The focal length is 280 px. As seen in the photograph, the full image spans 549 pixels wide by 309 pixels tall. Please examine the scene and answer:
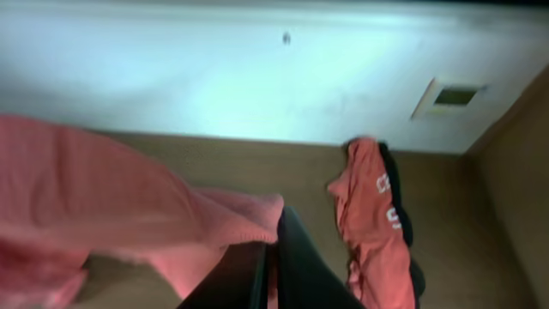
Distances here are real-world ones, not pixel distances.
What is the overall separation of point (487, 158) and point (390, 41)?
47.9 cm

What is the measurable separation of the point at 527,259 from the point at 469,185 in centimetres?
20.9

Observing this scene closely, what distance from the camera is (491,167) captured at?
0.749m

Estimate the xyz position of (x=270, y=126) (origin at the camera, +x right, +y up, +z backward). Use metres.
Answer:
(-0.004, 0.076, -0.789)

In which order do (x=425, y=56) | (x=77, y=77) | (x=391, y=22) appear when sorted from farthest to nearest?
(x=77, y=77) > (x=425, y=56) > (x=391, y=22)

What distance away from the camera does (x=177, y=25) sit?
0.577 m

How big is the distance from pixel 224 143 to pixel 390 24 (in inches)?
20.81

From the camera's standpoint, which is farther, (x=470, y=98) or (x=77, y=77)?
(x=77, y=77)

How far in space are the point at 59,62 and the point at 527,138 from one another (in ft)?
3.725

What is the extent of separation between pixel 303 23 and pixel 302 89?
0.163 metres

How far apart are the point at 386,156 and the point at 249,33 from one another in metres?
0.494

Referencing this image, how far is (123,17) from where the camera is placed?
1.885 ft

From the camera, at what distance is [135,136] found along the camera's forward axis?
2.778ft

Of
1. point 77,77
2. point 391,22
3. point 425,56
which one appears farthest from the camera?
point 77,77

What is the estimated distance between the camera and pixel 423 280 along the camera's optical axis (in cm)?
59.4

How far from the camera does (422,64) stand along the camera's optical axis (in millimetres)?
599

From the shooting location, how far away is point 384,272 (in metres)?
0.562

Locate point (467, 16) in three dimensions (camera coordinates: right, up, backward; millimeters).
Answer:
(370, 260, -523)

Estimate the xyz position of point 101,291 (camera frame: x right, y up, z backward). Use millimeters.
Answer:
(-360, -291, -582)

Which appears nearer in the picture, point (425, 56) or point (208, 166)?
point (425, 56)

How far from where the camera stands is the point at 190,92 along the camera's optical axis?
71.6cm

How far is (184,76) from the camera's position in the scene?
0.678m

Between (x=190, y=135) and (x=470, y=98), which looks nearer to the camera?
(x=470, y=98)
